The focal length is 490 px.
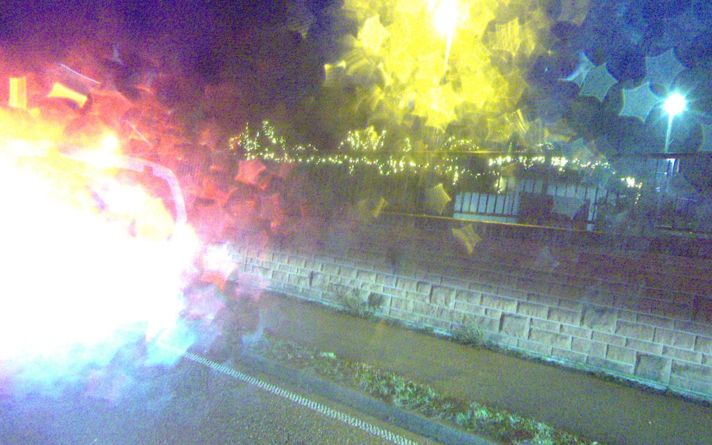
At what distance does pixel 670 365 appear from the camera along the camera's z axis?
17.6ft

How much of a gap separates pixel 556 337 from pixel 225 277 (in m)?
6.47

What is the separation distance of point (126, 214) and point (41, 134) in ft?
2.55

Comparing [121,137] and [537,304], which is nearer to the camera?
[121,137]

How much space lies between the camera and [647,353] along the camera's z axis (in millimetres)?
5536

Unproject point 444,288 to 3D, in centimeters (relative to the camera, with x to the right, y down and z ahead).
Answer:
(132, 95, 720)

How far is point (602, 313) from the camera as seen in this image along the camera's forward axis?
5.86 metres

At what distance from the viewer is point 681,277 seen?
542 centimetres

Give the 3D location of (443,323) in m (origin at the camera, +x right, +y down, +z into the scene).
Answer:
(1.29, 1.43, 7.11)

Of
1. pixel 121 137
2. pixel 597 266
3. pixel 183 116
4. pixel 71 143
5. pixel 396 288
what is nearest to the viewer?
pixel 71 143

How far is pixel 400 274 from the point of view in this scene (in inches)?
301

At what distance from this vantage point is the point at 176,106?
42.2 m

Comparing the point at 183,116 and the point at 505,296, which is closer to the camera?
the point at 505,296

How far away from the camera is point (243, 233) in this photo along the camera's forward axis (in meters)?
9.92

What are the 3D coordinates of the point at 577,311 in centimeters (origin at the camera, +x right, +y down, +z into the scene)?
(284, 109, 606)

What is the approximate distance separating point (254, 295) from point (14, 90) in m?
6.10

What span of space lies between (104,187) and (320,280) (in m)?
4.87

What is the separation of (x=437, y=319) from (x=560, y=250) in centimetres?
202

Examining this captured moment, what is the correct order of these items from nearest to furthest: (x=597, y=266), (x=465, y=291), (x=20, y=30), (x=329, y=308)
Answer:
(x=20, y=30)
(x=597, y=266)
(x=465, y=291)
(x=329, y=308)

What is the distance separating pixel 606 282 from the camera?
232 inches

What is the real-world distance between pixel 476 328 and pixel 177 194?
430 cm

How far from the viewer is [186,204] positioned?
464 centimetres

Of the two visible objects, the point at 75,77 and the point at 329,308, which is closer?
the point at 75,77
